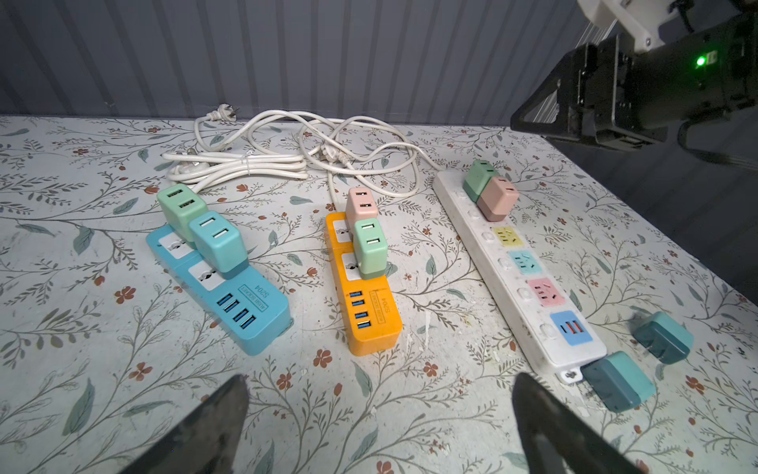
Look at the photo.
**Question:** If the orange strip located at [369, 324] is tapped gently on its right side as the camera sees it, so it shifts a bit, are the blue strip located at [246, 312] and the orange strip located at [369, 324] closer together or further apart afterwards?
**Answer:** closer together

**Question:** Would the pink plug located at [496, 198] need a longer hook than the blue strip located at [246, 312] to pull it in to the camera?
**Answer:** yes

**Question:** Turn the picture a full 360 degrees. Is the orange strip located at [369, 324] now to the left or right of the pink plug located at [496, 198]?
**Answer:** left

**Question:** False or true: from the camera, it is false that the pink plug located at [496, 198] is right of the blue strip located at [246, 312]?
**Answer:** false

